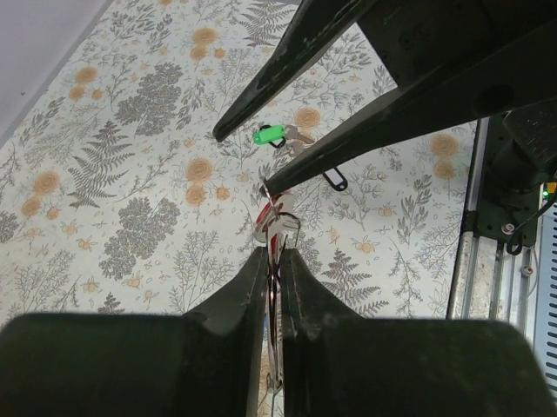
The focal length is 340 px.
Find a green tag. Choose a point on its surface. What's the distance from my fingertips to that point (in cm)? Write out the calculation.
Where the fingertips would meet: pixel (271, 255), depth ≈ 14.9 cm
Green tag: pixel (273, 134), depth ≈ 50.4 cm
Forward = object depth - fingertip depth = 50.4 - 14.9 = 35.5 cm
Right of the fingertips ≈ -0.7 cm
Down from the fingertips ≈ -13.6 cm
Total distance = √(forward² + right² + down²) = √(35.5² + (-0.7)² + (-13.6)²) = 38.0 cm
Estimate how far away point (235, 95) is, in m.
0.547
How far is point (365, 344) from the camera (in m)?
0.032
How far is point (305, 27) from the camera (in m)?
0.097
